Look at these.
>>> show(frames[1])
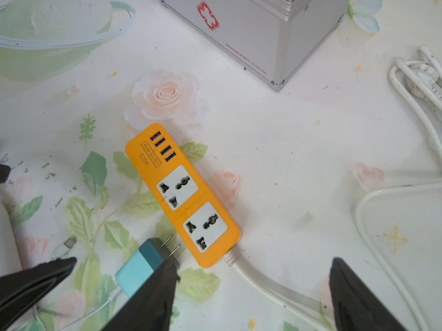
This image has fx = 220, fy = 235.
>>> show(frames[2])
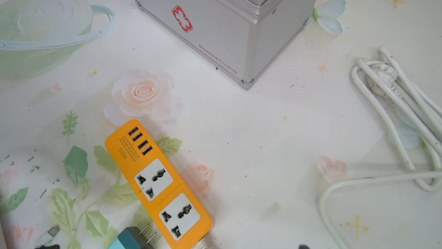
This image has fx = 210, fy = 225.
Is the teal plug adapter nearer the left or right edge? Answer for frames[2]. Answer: left
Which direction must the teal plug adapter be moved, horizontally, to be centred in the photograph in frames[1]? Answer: right
